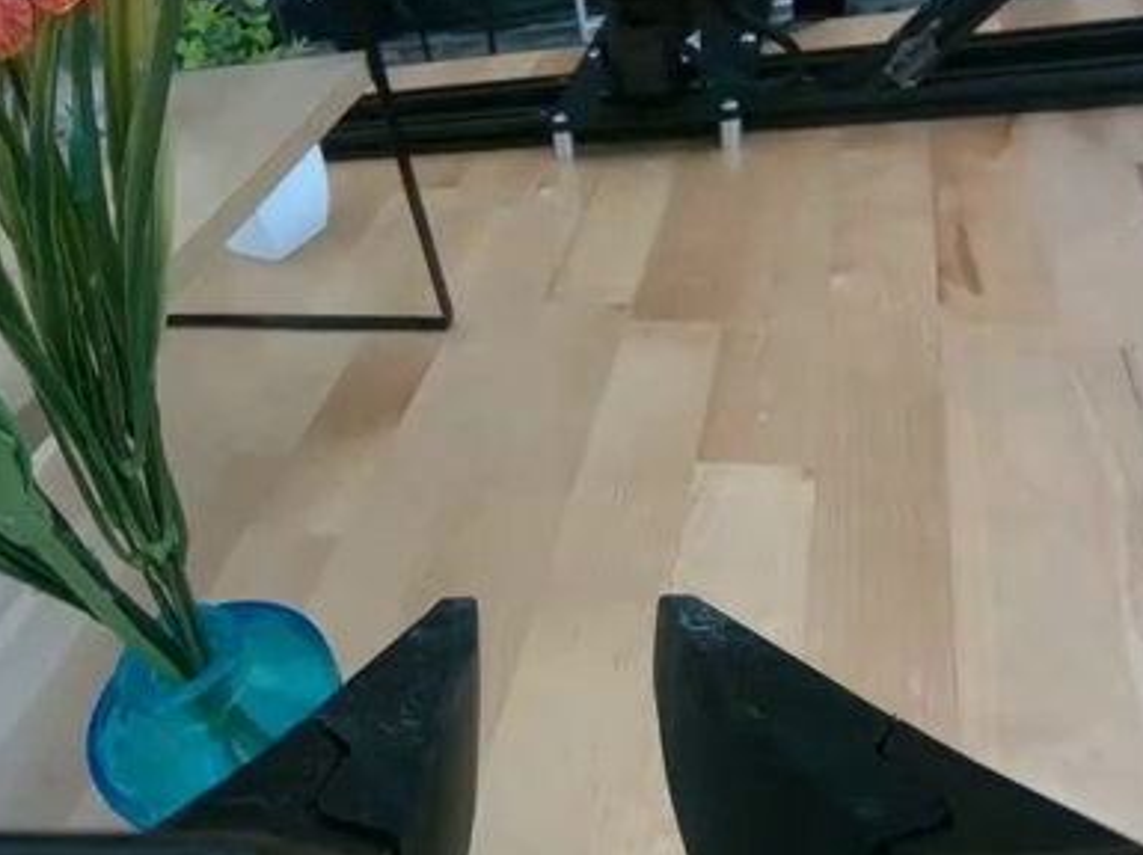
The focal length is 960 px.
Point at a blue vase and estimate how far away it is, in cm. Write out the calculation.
Position in the image: (179, 734)
Edge pixels: (93, 772), (309, 625)
Size in the image = √((309 - 93)² + (772 - 625)²) = 261 px
Real size ≈ 7.0 cm
Distance from the camera = focal length × real size / size in the image = 960 × 7.0 / 261 = 25.7 cm
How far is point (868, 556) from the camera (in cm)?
34.7
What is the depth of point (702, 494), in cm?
38.8
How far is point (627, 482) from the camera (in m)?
0.402
